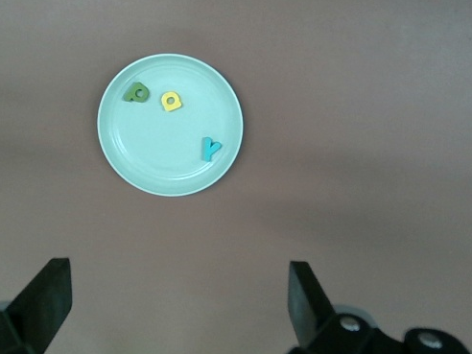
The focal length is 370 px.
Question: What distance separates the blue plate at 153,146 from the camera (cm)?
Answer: 53.7 centimeters

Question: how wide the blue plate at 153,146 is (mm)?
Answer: 198 millimeters

